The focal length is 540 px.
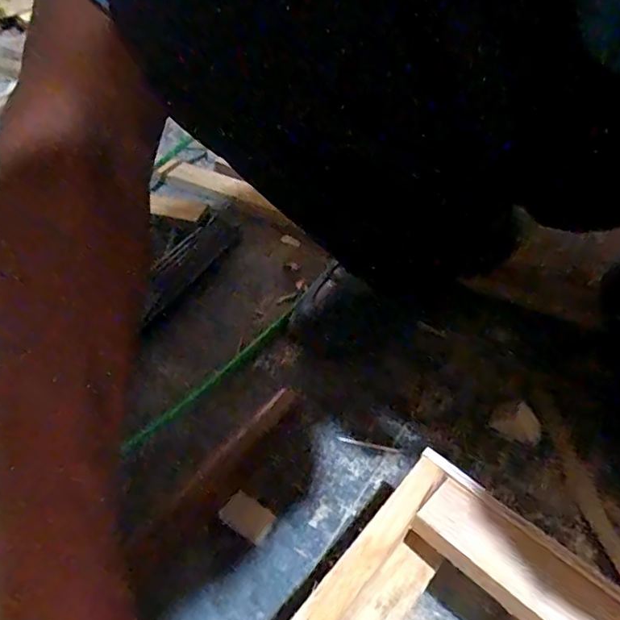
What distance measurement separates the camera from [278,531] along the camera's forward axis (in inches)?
15.15

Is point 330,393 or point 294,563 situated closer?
point 294,563

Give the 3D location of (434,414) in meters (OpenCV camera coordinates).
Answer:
(0.106, 0.090, 0.462)

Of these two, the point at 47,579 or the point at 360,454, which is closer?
the point at 47,579

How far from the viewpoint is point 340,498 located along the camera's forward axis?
1.344ft

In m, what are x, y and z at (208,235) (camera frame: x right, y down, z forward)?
(-0.113, -0.083, 0.597)

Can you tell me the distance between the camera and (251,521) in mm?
388

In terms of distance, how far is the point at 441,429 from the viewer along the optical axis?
45.7 centimetres

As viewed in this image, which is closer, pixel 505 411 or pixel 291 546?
pixel 291 546

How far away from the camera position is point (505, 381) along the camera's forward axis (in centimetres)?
47.3

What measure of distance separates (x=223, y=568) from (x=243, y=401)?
0.141 meters

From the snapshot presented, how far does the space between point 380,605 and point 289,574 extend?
0.069 meters

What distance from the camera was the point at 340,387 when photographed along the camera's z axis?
479 mm

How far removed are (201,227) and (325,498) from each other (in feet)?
1.082

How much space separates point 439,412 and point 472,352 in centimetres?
6.2

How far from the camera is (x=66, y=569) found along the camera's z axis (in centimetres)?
34.9

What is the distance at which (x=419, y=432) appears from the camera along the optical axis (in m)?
0.453

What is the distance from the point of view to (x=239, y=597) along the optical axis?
1.159 ft

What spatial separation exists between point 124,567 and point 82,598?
3.0 centimetres

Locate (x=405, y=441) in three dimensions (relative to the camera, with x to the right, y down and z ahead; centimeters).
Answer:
(7.9, 10.9, 44.9)

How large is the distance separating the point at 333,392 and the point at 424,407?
7.9 centimetres
